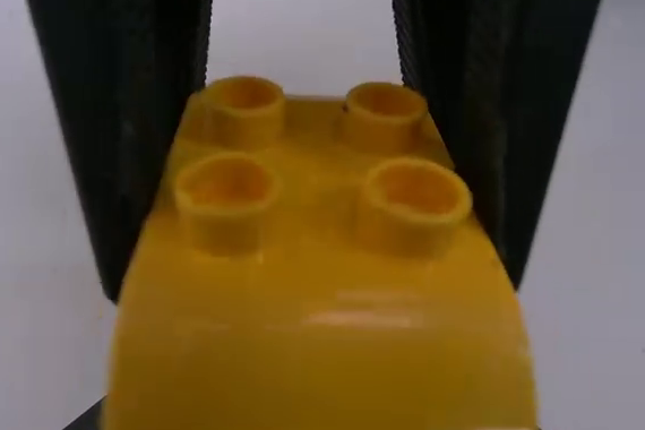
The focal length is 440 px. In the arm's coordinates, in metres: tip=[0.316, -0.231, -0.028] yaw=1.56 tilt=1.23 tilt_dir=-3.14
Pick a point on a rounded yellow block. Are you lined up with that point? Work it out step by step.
Rounded yellow block: pixel (317, 398)
Spot straight below the gripper: (294, 392)
Error right in the image: about 0.004 m
Error up in the image: about -0.027 m
Image right, in the arm's axes = (cos(yaw), sin(yaw)) = (cos(1.56), sin(1.56)) = (0.011, 1.000)
Image up, in the arm's axes = (-sin(yaw), cos(yaw)) = (-1.000, 0.011)
Move = error right * image right + error up * image up = 0.004 * (0.011, 1.000) + (-0.027) * (-1.000, 0.011) = (0.027, 0.004) m
New position = tip + move = (0.316, -0.231) + (0.027, 0.004) = (0.343, -0.227) m
Distance to move = sqrt(0.027^2 + 0.004^2) = 0.027 m
Lined up (within 0.02 m)? 0.027 >= 0.02, so no
